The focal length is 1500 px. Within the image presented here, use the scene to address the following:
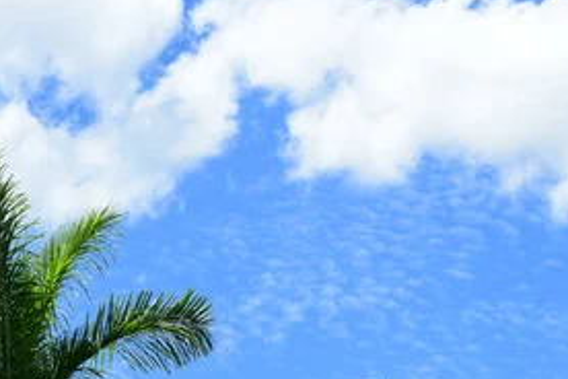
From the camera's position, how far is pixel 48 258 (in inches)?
500

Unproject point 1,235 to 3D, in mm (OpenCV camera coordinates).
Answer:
(-2235, 368, 11905)

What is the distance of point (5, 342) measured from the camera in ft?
38.6

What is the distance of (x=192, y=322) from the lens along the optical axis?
41.4 feet

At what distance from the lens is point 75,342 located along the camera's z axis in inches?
482

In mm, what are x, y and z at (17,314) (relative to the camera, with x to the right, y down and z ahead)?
(-2106, 984, 11868)

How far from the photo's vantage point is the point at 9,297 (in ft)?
38.9

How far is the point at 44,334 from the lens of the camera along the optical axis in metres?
12.1

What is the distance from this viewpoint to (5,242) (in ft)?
39.1

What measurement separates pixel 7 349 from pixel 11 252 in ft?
2.54

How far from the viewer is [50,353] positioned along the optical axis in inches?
479

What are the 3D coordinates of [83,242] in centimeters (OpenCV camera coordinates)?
(-171, 45, 1283)

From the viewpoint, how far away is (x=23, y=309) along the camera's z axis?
11.9m
